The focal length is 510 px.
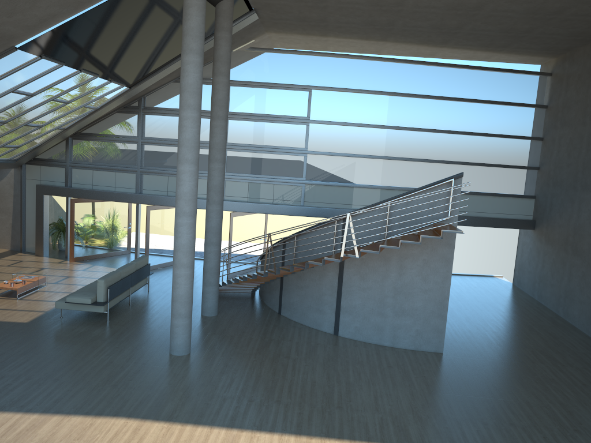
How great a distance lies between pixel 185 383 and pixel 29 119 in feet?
27.2

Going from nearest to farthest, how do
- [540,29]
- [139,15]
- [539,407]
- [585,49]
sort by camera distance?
1. [539,407]
2. [139,15]
3. [540,29]
4. [585,49]

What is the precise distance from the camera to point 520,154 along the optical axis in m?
15.7

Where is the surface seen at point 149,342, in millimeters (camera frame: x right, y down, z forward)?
(-2785, 2321, 9780)

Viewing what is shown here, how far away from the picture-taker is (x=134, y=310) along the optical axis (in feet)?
38.3

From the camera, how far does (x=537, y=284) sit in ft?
50.0

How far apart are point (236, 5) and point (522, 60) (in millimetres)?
9451

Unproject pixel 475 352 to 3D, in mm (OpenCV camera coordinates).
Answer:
(3701, 2682, 10502)

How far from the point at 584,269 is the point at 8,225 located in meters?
17.1

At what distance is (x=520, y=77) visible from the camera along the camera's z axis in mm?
15349

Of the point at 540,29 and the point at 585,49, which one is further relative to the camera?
the point at 585,49

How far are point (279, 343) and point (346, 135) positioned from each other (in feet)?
23.5

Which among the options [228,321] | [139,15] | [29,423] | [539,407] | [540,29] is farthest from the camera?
[540,29]

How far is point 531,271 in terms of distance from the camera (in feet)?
51.6

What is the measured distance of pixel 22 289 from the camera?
12.1 m

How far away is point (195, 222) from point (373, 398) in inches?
166

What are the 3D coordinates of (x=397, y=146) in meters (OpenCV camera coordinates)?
(3.04, -2.24, 15.21)

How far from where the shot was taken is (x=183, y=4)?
858cm

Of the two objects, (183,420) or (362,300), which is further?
(362,300)

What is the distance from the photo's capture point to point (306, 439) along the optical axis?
6814mm

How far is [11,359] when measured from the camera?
865 centimetres

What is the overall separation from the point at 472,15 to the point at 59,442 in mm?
11301

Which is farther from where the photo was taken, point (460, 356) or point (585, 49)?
point (585, 49)
